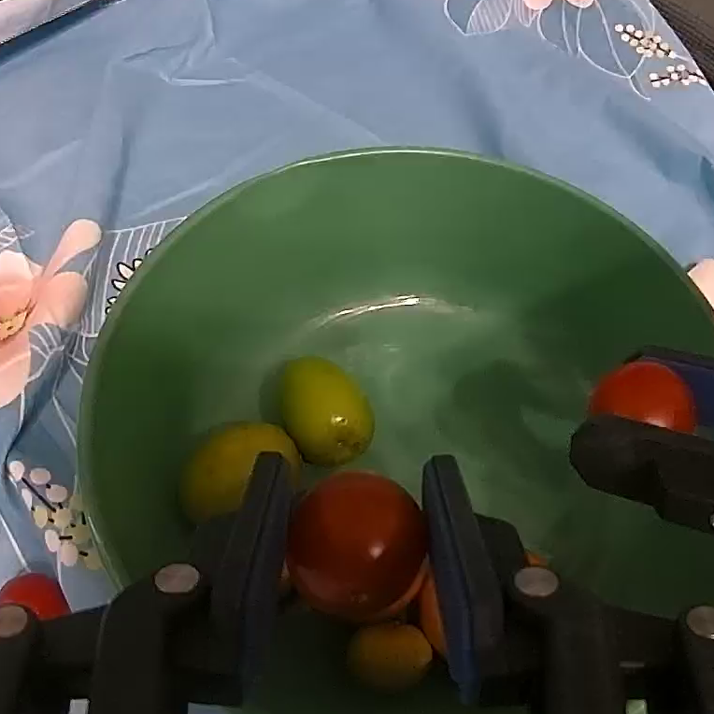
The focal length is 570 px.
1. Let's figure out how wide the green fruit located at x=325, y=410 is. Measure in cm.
About 3.0 cm.
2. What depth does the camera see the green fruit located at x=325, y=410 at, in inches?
About 7.9 in.
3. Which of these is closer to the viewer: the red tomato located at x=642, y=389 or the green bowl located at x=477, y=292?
The red tomato.
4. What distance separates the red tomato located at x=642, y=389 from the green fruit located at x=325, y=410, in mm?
About 111 mm.
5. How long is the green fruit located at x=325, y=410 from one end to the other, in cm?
About 4.3 cm.
